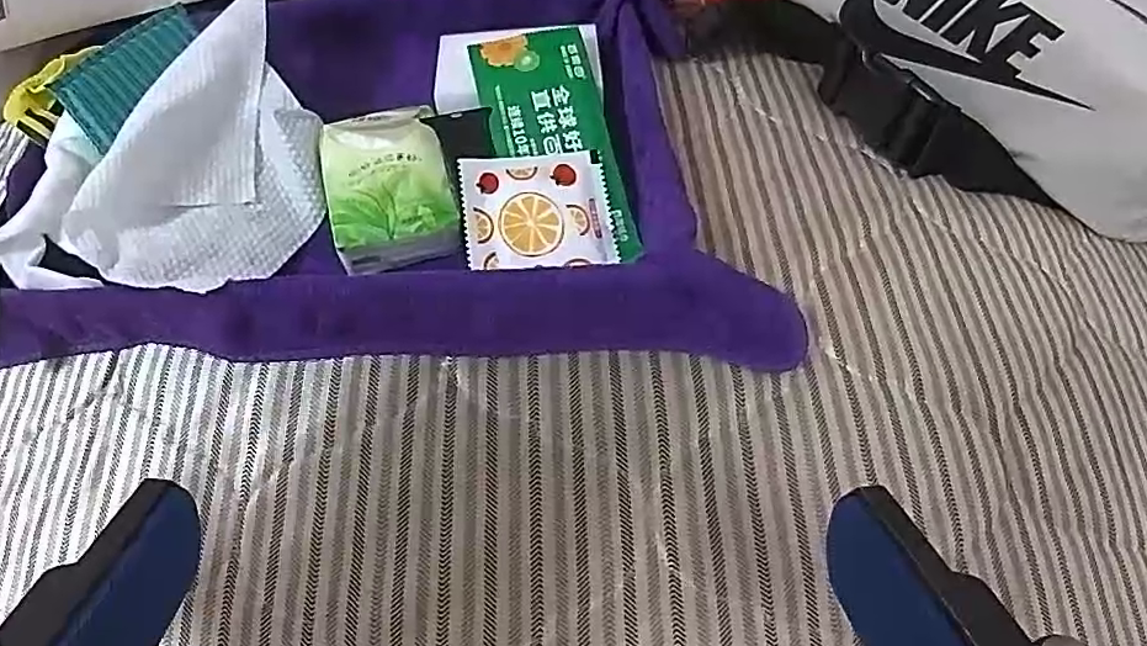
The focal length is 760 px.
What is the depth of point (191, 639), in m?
0.232
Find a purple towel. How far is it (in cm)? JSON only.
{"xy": [375, 314], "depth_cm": 28.7}
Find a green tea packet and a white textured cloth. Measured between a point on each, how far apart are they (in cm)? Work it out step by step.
Green tea packet: pixel (381, 185), depth ≈ 32.1 cm
White textured cloth: pixel (205, 162), depth ≈ 32.4 cm
Difference in the image plane ≈ 8.5 cm
Depth difference = 32.4 − 32.1 = 0.3 cm
Total distance = √(difference in the image plane² + depth difference²) = √(8.5² + 0.3²) = 8.5 cm
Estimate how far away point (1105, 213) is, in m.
0.309
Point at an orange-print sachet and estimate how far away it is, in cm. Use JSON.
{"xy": [527, 215], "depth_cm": 31.7}
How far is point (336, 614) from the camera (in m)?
0.239
